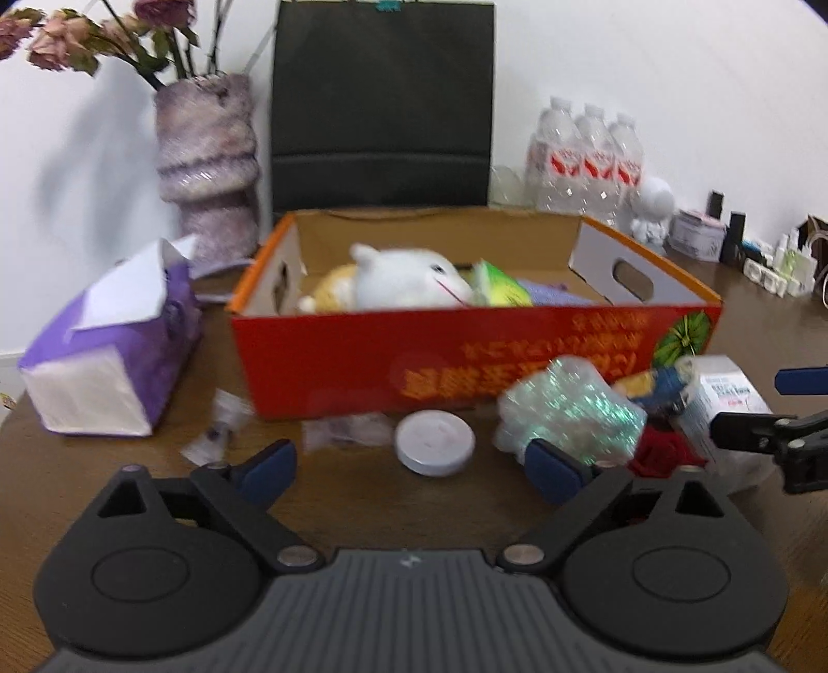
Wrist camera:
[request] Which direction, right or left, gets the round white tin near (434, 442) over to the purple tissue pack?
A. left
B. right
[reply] A
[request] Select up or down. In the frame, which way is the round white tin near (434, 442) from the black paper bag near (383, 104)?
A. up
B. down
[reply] B
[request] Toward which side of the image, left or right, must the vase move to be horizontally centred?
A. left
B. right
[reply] B
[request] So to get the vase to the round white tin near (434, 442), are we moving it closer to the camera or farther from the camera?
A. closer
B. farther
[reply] A
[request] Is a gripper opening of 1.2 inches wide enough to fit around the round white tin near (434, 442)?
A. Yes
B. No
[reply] B
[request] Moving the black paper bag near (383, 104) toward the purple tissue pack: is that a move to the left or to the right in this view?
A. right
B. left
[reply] B
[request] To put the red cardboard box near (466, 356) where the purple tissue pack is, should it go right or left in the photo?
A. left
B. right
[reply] A
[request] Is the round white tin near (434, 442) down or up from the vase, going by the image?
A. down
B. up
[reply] A
